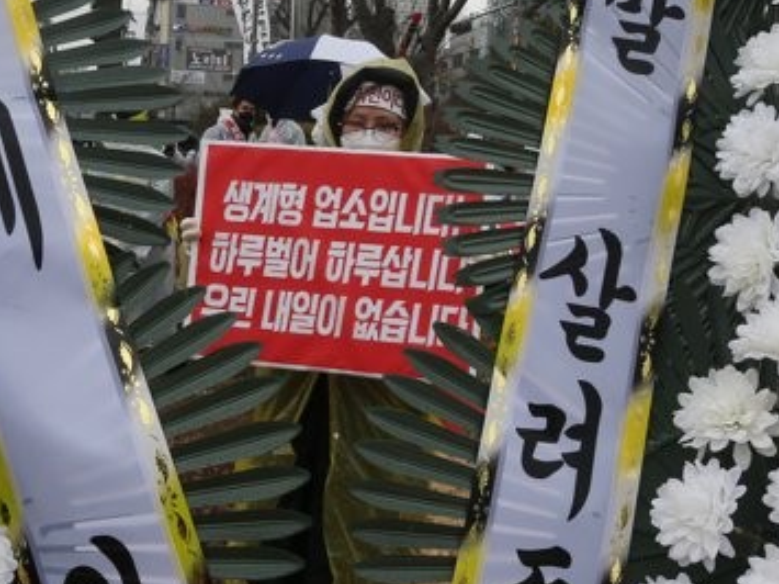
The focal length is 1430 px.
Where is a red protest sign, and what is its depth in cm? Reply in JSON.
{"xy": [328, 253], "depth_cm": 297.2}
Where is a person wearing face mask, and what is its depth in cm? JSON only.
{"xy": [334, 457], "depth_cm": 285.9}
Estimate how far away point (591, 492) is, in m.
1.388
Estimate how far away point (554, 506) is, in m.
1.391
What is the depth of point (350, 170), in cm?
298.8
